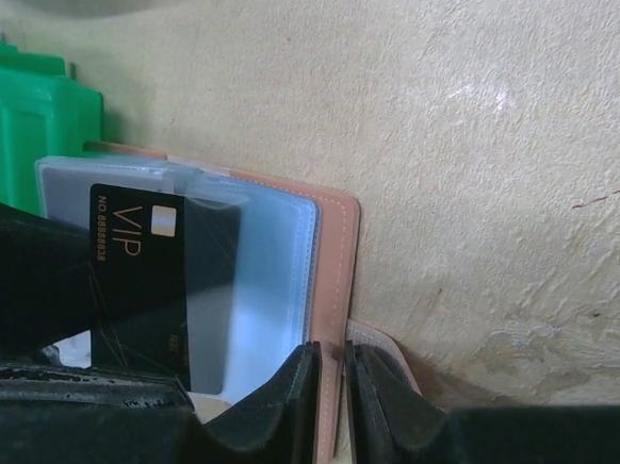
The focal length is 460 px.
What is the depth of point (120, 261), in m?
0.173
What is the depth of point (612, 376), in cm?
11.0
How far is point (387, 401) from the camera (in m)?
0.091
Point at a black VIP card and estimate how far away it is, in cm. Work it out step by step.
Pixel: (139, 332)
Edges: (92, 287), (184, 286)
Size in pixels = sqrt((184 - 92)^2 + (287 - 286)^2) = 92 px
Actual size ≈ 3.5 cm
Depth = focal length * actual size / size in pixels = 460 * 3.5 / 92 = 17.5 cm
